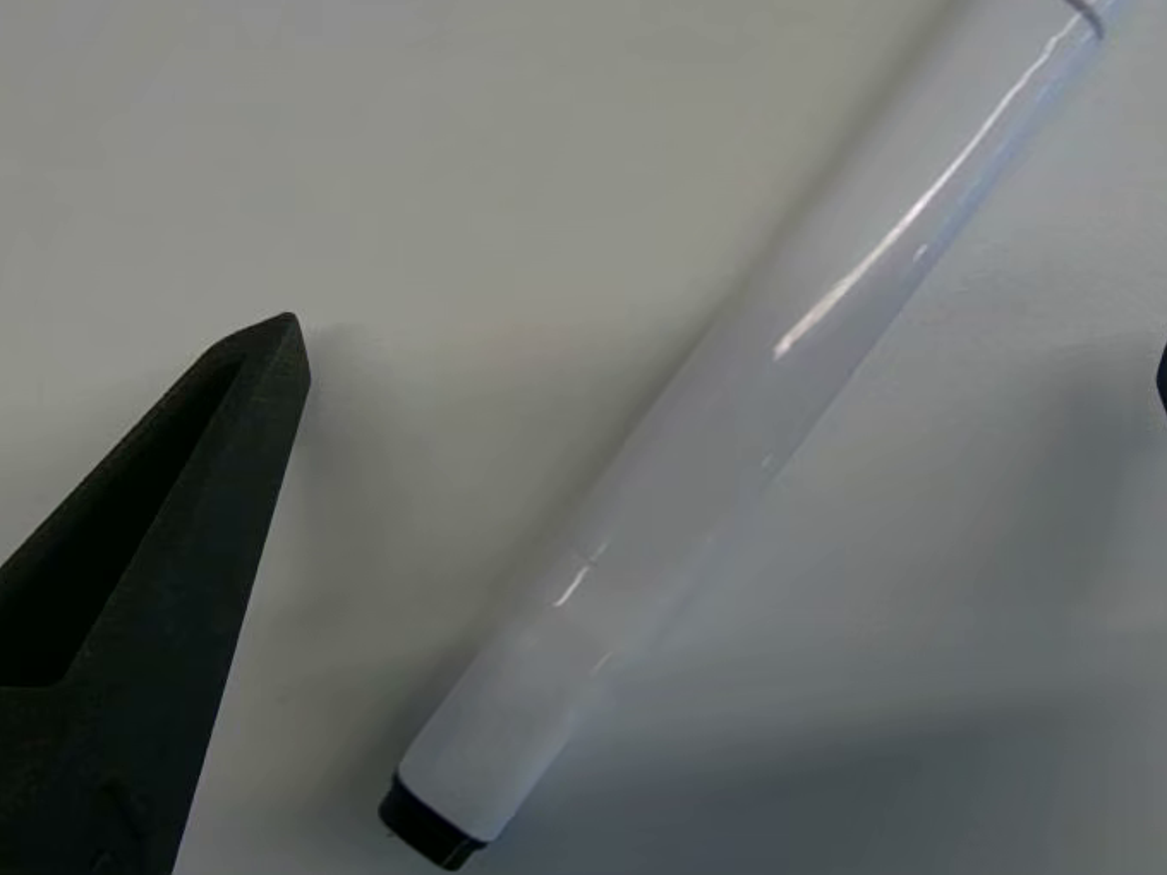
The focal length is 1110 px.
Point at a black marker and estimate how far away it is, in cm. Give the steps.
Position in the image: (829, 304)
Endpoints: (768, 258), (878, 340)
Apparent size = sqrt((878 - 768)^2 + (340 - 258)^2) = 137 px
Physical size: about 1.5 cm
Depth = focal length * physical size / apparent size = 1110 * 1.5 / 137 = 12.2 cm
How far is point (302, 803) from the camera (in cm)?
12.9
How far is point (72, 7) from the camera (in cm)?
13.7
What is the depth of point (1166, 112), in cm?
13.0
